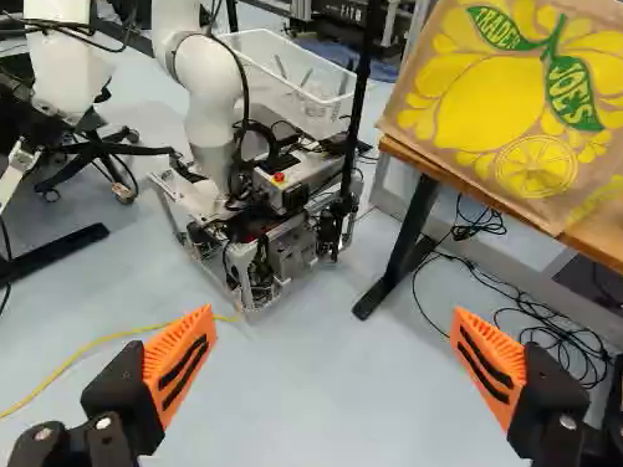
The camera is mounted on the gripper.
Query: Give me the range from the camera to the paper bag located at (526, 81). Answer in inches.
Result: 19.5 in
Query: How far is the paper bag located at (526, 81) located from the spot at pixel (139, 275)? Answer in inches.
Result: 53.3 in
Query: Which is the far one, the spot at pixel (93, 163) or the spot at pixel (323, 463)?
Result: the spot at pixel (93, 163)
Query: Does the spot at pixel (139, 275) appear closer to the camera than the spot at pixel (356, 30) in this picture?
Result: yes
Query: Let me check the distance from the spot at pixel (323, 463) to the spot at pixel (448, 20). Answer in inches.
Result: 42.3 in
Query: What depth would a depth sensor at the camera report for the spot at pixel (386, 57)? Answer in inches.
Result: 129.3 in
Query: how about the spot at pixel (503, 45), is it farther than 40 in from the camera
Result: no
Query: i need the depth for the spot at pixel (448, 20)
Answer in inches.
Result: 21.1 in
